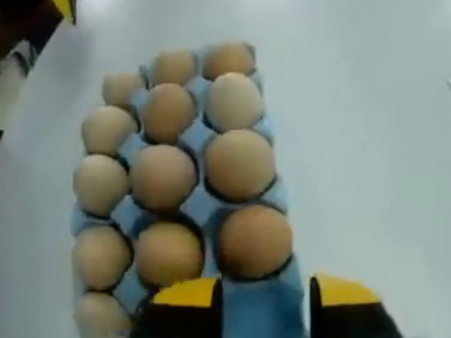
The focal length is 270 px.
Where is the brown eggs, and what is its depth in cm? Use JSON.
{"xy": [237, 162], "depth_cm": 14.1}
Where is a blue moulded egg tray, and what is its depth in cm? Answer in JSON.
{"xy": [266, 330], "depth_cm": 11.9}
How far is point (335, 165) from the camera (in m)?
0.19
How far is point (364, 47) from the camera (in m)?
0.26
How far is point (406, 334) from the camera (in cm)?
12.6
